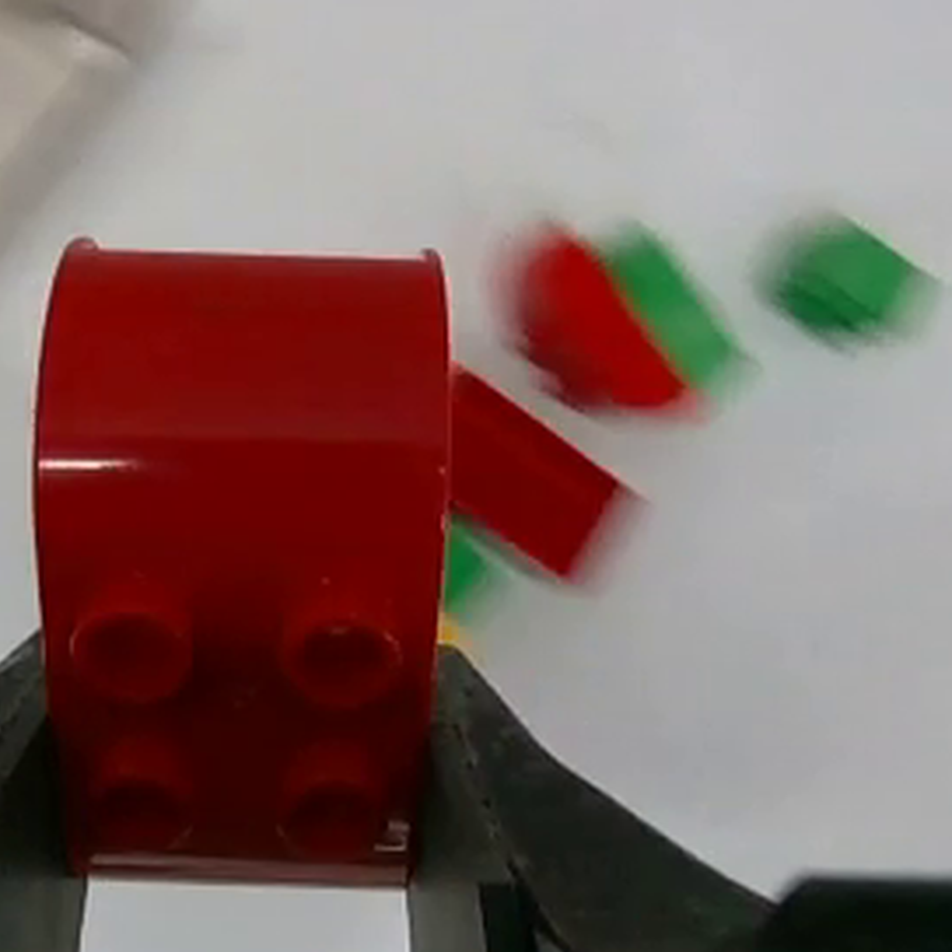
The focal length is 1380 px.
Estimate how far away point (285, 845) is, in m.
0.124
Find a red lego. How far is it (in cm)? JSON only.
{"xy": [246, 411], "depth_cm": 10.8}
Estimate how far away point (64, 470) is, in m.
0.108
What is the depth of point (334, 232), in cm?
38.4
